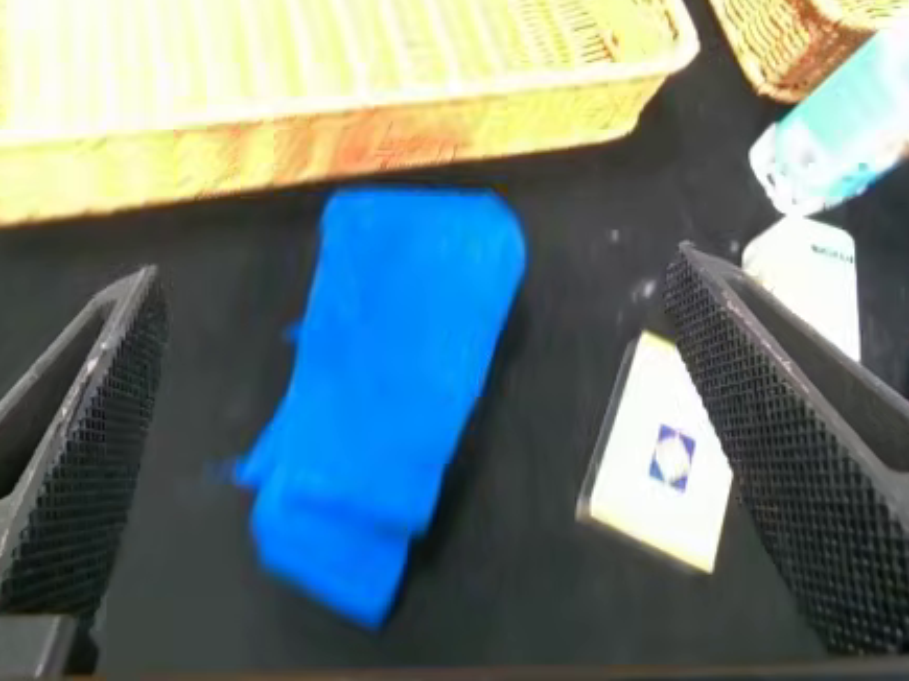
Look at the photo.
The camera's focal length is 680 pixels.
Is the measured width of the towel at <385, 400> below 3 centimetres? Format: JSON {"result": false}
Which direction in the image, down or up, should the towel at <385, 400> be moved toward the bottle at <897, 84>? Format: JSON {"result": "up"}
For the towel at <385, 400> to end up at the card box at <665, 477>, does it shift right or left? Format: JSON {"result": "right"}
